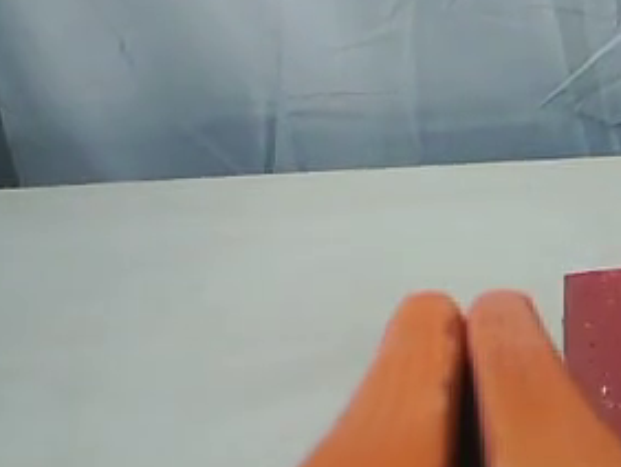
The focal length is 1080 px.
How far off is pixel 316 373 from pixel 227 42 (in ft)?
0.929

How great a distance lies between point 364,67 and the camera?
75.6 centimetres

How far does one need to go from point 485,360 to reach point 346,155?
0.697 metres

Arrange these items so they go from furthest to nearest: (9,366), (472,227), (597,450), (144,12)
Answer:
(144,12) → (472,227) → (9,366) → (597,450)

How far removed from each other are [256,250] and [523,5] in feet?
0.810

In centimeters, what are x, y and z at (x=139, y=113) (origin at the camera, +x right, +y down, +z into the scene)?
(-12.0, -8.6, 78.8)

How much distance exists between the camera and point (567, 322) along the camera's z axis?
1.664ft

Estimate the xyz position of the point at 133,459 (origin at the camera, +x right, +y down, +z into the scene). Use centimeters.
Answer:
(-7.8, 10.0, 52.7)

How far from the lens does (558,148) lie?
0.778 meters

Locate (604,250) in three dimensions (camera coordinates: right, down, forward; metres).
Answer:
(0.173, 0.011, 0.632)

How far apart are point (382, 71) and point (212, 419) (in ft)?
1.006

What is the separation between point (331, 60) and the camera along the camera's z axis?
2.478ft

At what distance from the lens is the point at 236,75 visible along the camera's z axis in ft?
2.516

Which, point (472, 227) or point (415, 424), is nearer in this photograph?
point (415, 424)

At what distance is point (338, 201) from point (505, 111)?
147 mm

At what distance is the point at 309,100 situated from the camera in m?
0.773

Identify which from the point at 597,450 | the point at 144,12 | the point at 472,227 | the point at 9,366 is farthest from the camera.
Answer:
the point at 144,12

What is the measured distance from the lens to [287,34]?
0.748 metres

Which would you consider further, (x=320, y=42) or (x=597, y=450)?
(x=320, y=42)

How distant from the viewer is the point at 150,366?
586 millimetres

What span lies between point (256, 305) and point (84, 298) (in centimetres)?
10.0

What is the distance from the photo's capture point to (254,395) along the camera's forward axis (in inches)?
21.86

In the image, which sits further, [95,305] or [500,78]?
[500,78]
